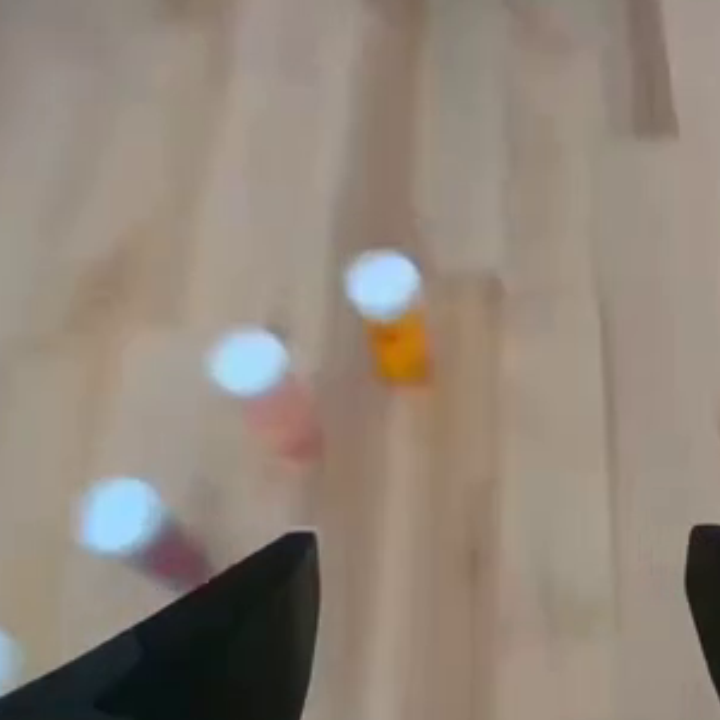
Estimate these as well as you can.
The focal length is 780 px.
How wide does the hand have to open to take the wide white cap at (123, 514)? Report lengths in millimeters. It's about 28 millimeters across.
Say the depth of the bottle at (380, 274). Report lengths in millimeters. That's 282 millimeters.
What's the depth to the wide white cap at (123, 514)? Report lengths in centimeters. 25.0 centimeters.
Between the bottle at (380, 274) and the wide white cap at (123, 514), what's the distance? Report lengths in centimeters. About 12.1 centimeters, straight-line.
